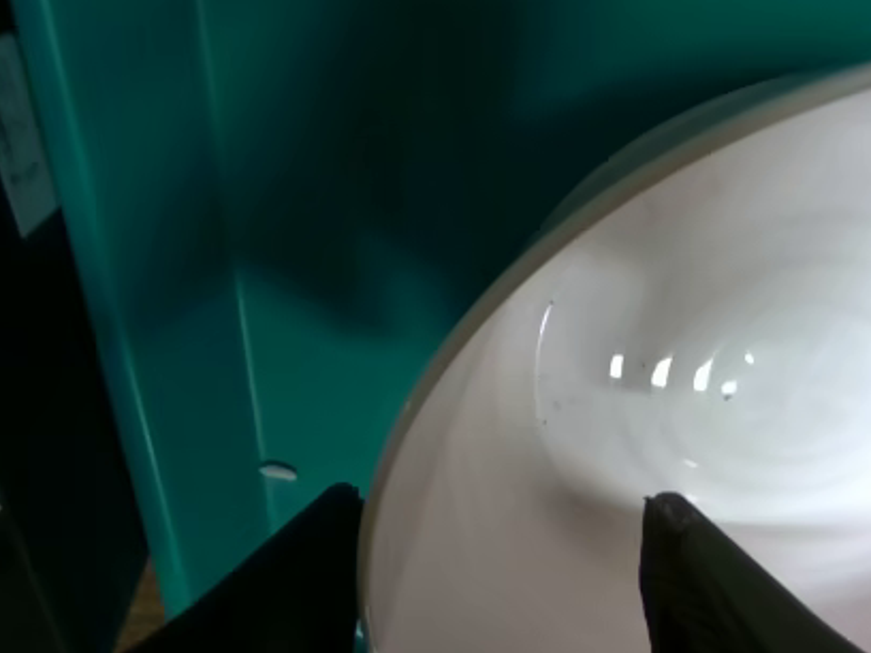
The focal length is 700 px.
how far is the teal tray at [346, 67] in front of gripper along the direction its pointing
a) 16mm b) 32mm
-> b)
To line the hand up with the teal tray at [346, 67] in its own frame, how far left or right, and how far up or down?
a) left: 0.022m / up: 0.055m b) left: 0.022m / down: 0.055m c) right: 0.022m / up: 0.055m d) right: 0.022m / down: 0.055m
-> a)
